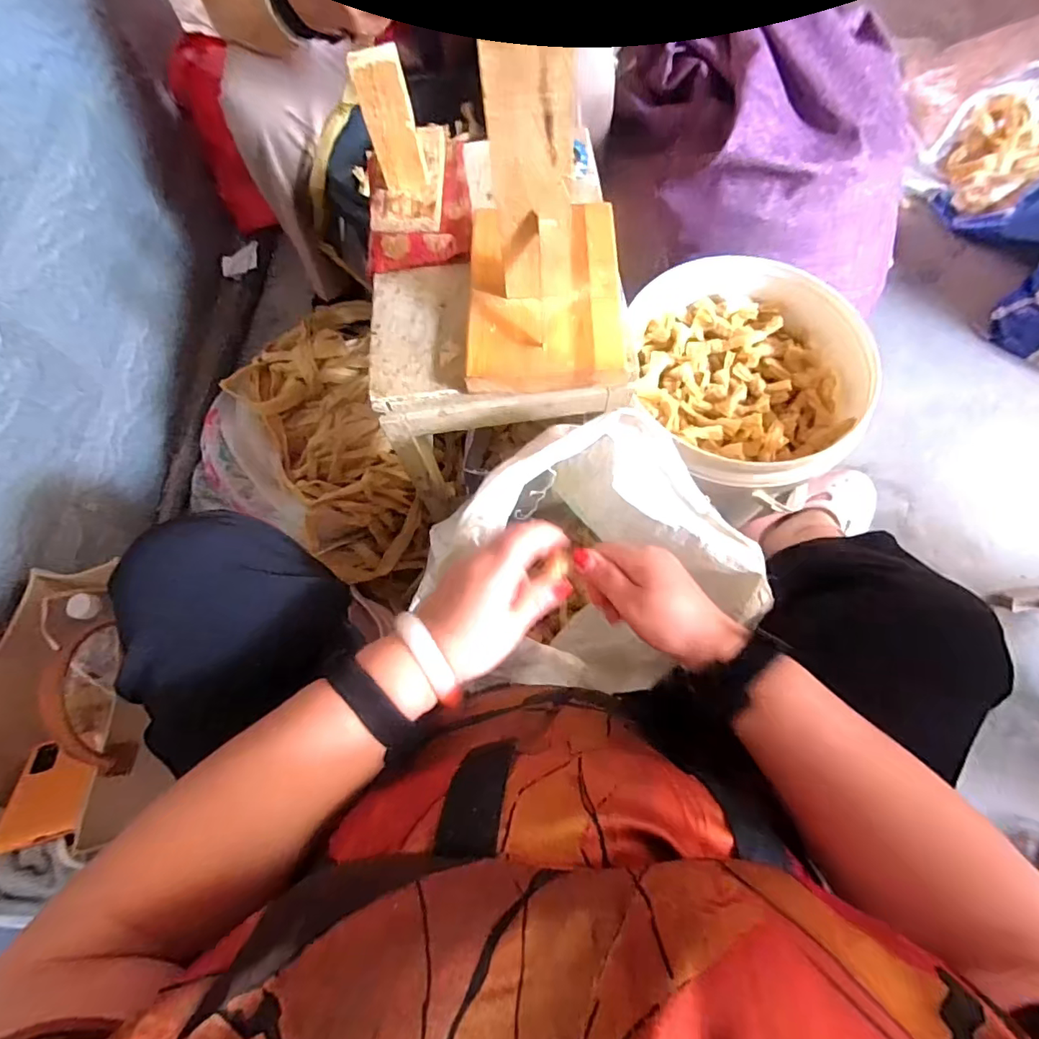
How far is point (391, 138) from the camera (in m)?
0.479
